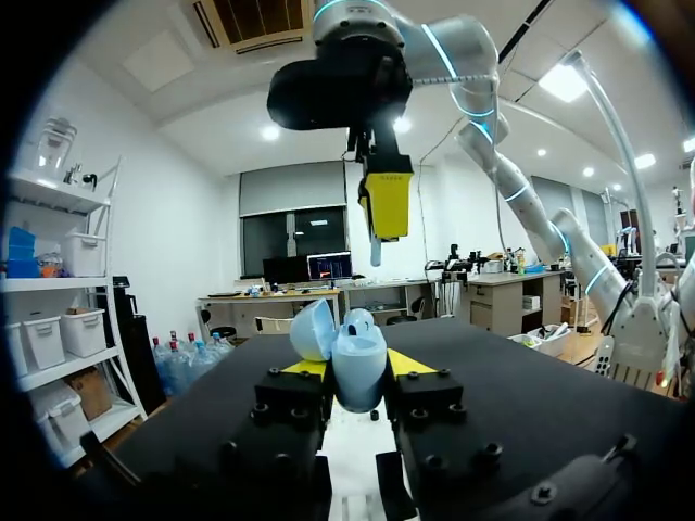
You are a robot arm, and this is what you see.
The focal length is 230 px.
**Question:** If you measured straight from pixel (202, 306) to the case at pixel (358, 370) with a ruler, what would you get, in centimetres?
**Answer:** 282.1 cm

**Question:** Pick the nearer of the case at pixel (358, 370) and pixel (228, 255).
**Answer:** The case at pixel (358, 370)

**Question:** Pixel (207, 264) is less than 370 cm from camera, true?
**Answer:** Yes

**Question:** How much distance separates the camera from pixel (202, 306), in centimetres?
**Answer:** 219.8 cm

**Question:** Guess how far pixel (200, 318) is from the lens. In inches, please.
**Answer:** 82.2 in

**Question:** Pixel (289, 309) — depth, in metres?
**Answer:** 2.651 m

